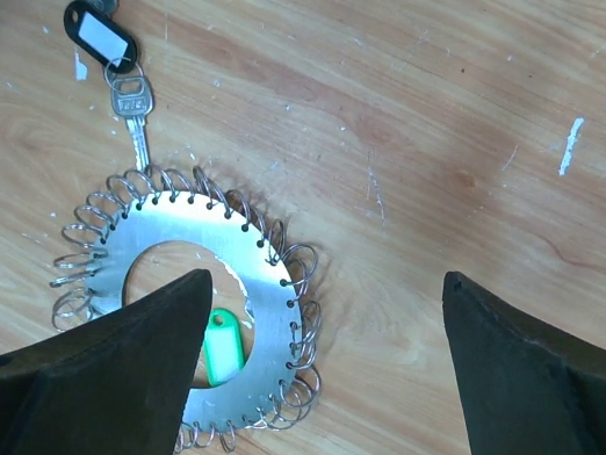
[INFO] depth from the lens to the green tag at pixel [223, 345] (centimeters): 25.5
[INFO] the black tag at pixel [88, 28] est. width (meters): 0.021
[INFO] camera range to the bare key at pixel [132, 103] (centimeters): 23.9
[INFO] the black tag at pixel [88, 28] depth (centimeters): 23.3
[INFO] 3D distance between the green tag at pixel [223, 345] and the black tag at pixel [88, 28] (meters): 0.184
